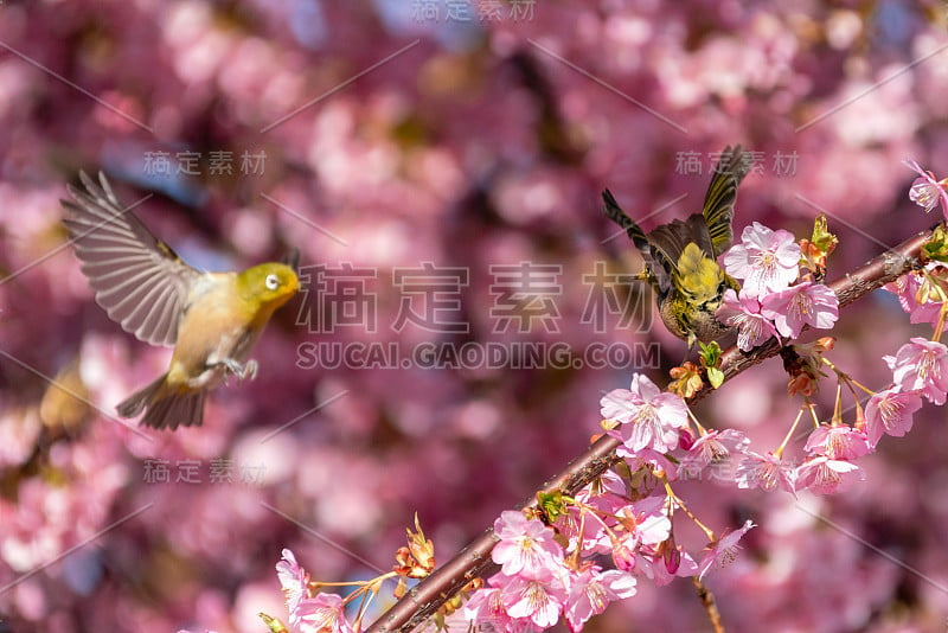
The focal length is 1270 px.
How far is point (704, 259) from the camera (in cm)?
64.6
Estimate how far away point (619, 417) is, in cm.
53.6
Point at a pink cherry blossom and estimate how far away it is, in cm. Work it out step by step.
Pixel: (645, 415)
Edges: (603, 396), (677, 429)
Span in pixels = sqrt((677 - 603)**2 + (429 - 396)**2) = 81 px
Real span ~ 3.4 cm
Distance from the camera = focal length * real span / span in pixels = 1270 * 3.4 / 81 = 53.3 cm
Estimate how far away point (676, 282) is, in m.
0.646
